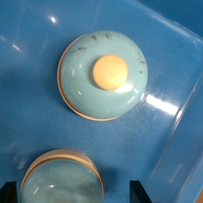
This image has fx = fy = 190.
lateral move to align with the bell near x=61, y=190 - Left by 0.2 inches
